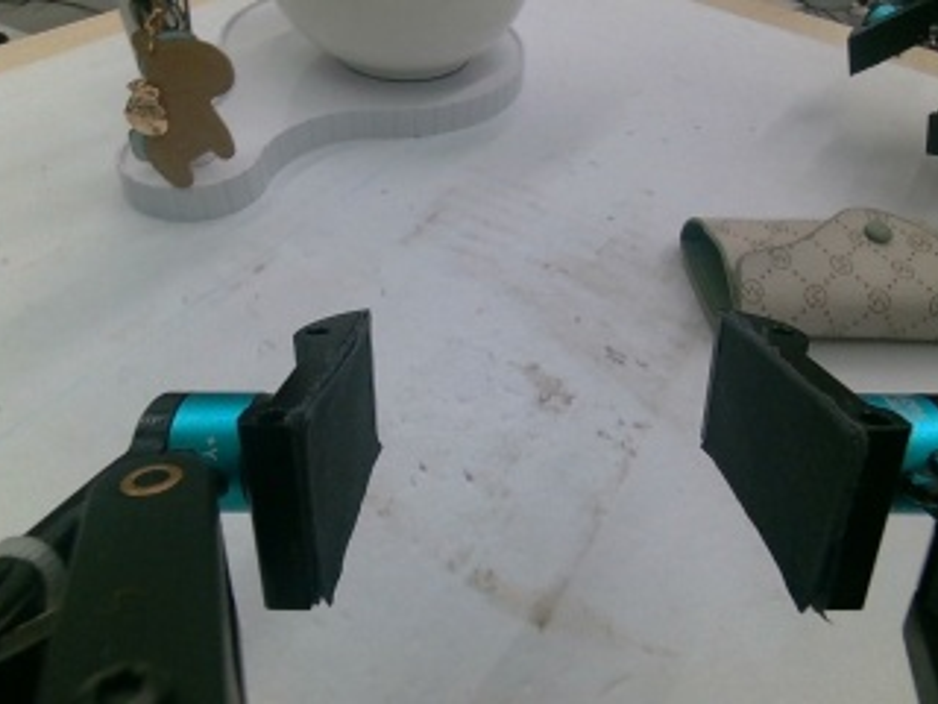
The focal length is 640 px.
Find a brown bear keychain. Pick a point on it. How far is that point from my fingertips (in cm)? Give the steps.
Where the fingertips would meet: at (541, 394), depth ≈ 11.4 cm
Brown bear keychain: at (180, 110), depth ≈ 23.0 cm
Forward = object depth − fingertip depth = 23.0 − 11.4 = 11.6 cm
Right of the fingertips ≈ -12.1 cm
Down from the fingertips ≈ -9.6 cm
Distance = √(forward² + right² + down²) = √(11.6² + (-12.1)² + (-9.6)²) = 19.3 cm
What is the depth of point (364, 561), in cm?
17.1
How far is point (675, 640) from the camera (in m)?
0.16
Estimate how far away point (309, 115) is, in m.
0.30
